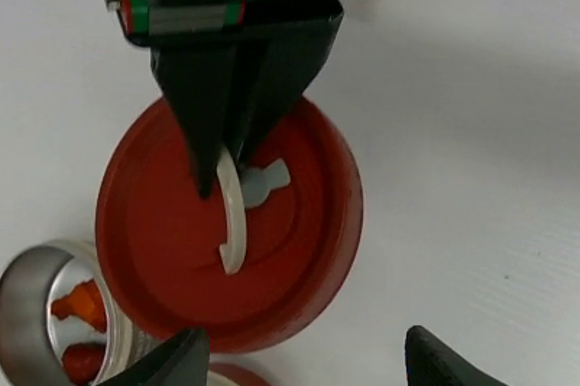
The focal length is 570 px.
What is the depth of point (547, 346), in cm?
30.1
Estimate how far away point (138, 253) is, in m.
0.237
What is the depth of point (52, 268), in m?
0.411
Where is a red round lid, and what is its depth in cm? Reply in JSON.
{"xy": [161, 234], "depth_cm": 23.3}
